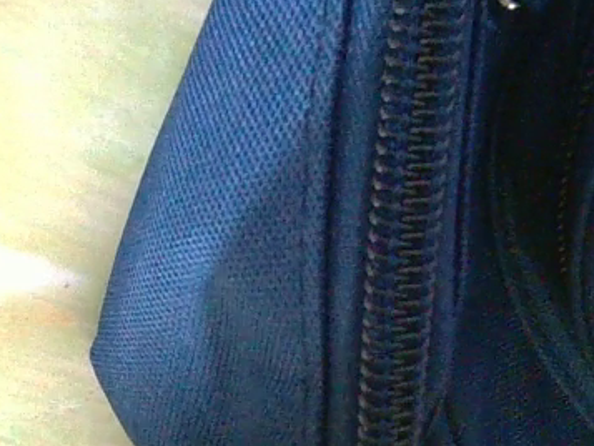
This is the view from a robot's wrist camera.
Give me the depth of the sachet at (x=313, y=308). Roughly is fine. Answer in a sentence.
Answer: I don't see any sachet in this image.
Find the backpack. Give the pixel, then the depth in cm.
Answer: (x=253, y=243), 7 cm
